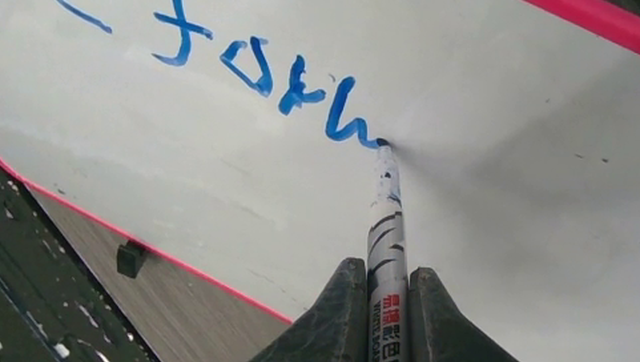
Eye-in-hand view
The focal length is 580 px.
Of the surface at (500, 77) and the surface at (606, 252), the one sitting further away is the surface at (606, 252).
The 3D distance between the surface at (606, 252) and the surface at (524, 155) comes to 4.3 cm.
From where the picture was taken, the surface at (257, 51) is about 19.0 cm away.
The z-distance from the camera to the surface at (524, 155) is 15.5 cm.
